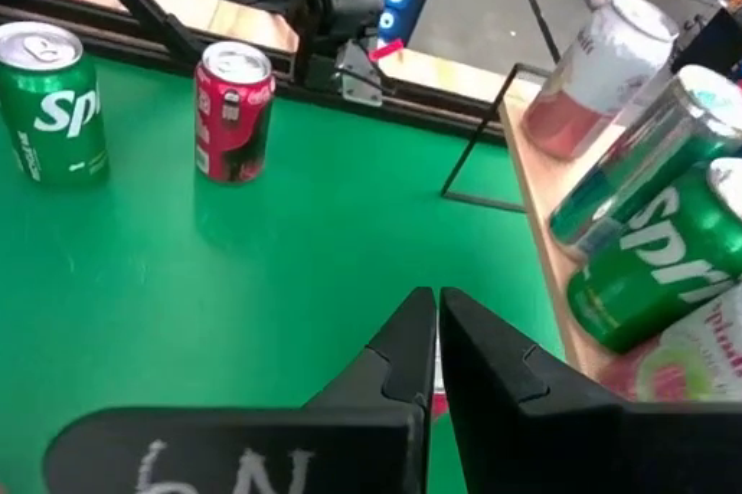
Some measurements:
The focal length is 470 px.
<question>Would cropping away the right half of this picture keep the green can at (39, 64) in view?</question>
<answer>yes</answer>
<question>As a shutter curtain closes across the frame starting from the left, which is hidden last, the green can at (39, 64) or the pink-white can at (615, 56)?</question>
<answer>the pink-white can</answer>
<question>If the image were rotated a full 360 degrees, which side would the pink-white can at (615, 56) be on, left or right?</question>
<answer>right</answer>
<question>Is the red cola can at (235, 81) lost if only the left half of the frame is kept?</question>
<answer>no</answer>
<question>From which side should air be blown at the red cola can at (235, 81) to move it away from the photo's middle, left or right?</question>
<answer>right</answer>
